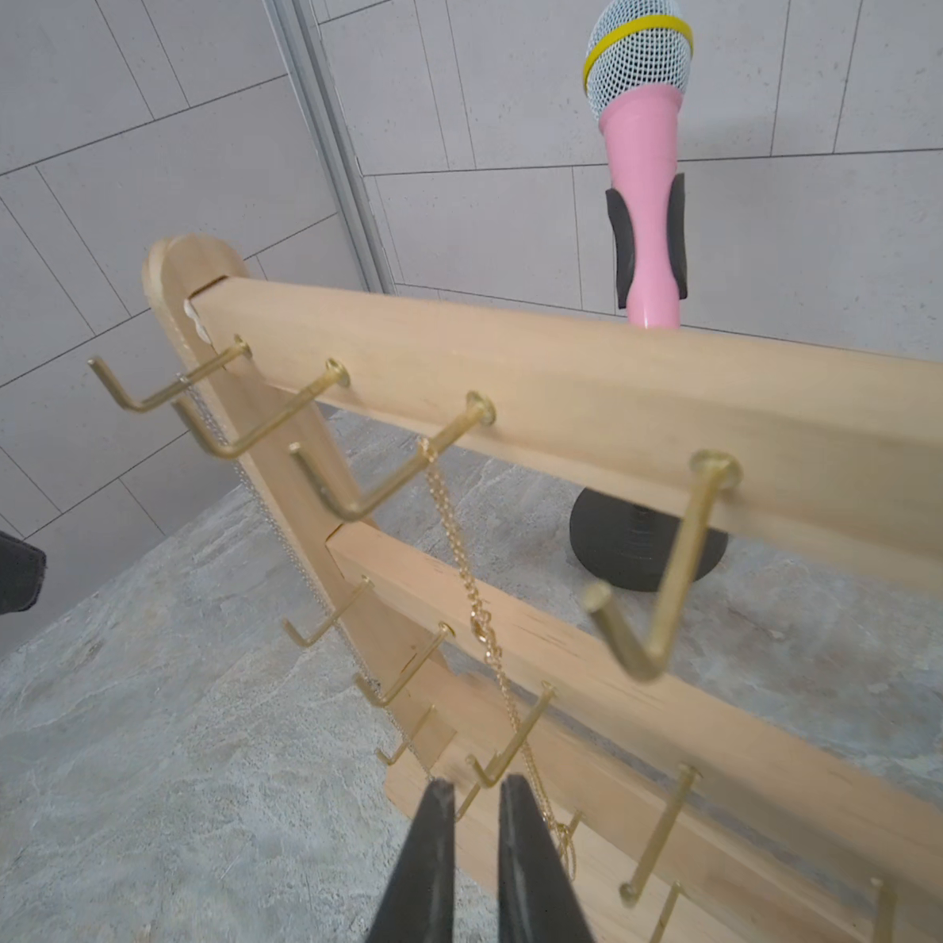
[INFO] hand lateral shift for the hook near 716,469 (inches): right 1.2
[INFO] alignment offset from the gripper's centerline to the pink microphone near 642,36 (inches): right 2.9 and up 6.1
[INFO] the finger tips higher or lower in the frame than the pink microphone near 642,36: lower
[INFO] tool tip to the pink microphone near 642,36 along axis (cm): 24.3
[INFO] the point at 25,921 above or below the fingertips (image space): below
